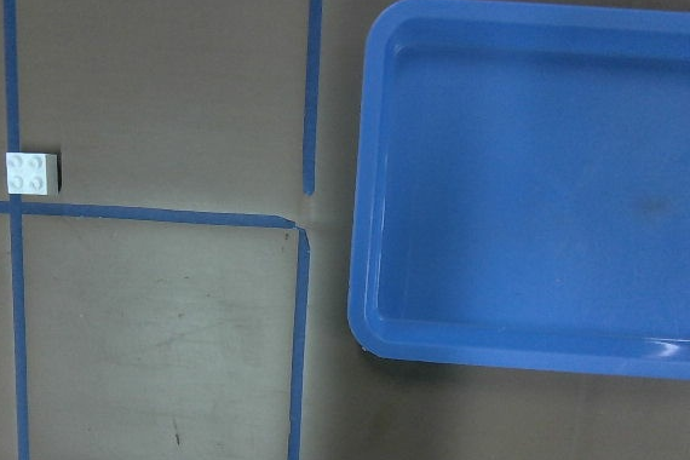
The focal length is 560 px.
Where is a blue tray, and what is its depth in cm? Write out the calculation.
Location: (522, 214)
Opposite edges: (517, 366), (540, 5)
Apparent size = √((540 - 517)² + (366 - 5)²) = 362 px
Actual size ≈ 26.7 cm
Depth = focal length · actual size / apparent size = 560 · 26.7 / 362 = 41.3 cm
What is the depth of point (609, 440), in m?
0.479
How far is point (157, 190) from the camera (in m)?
0.463
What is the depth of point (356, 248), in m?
0.430
